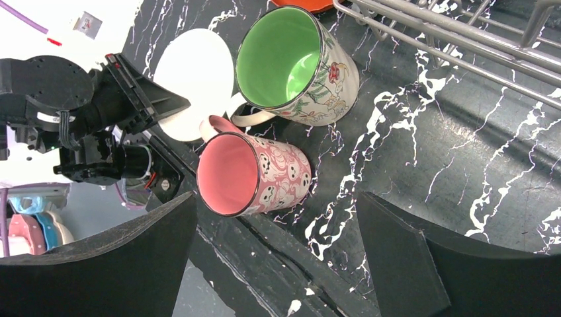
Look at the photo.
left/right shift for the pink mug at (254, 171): 2cm left
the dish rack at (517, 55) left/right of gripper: right
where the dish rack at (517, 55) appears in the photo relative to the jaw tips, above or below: above
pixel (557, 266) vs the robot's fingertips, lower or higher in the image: lower
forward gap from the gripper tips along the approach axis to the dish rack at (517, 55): 5cm
